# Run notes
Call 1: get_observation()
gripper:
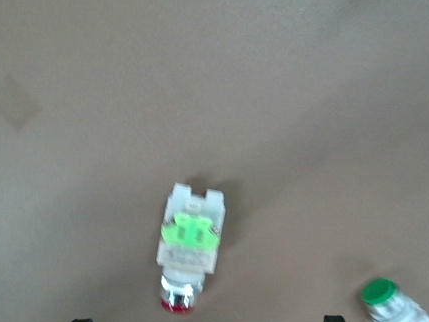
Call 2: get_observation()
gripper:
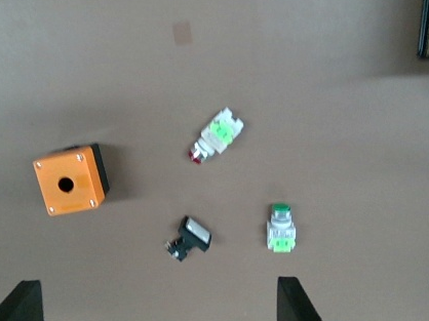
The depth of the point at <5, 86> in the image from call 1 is 25.6 cm.
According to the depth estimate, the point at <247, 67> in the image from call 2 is 53.6 cm from the camera.
